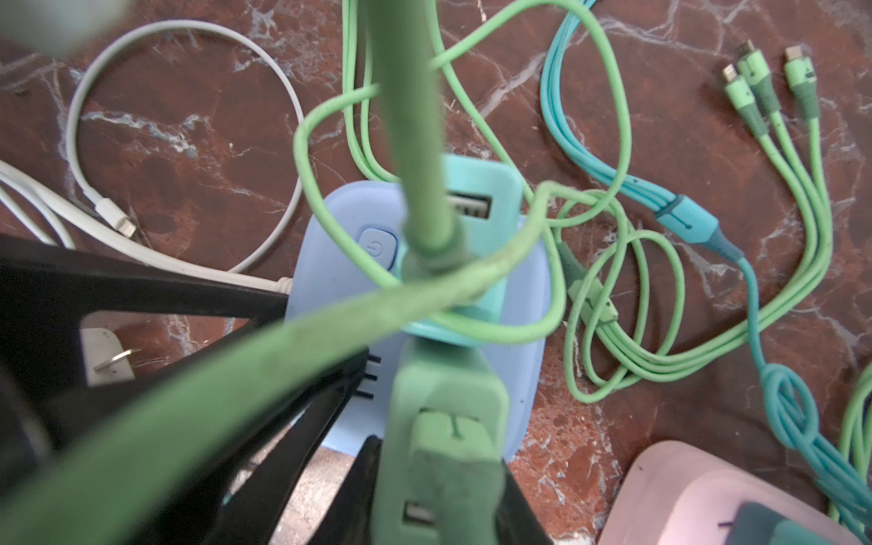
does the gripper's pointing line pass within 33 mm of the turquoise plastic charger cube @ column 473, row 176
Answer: No.
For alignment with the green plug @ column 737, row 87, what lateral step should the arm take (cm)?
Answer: right: 16.4
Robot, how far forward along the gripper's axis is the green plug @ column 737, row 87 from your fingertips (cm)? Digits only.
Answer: 11.9
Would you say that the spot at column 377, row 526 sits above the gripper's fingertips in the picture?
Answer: No.
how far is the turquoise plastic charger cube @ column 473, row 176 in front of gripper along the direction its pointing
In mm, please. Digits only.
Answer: 9
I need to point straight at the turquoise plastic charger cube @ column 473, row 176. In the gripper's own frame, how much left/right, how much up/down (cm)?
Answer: right: 1.2, up: 7.5
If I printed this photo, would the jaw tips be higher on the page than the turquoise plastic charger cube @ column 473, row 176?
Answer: No.
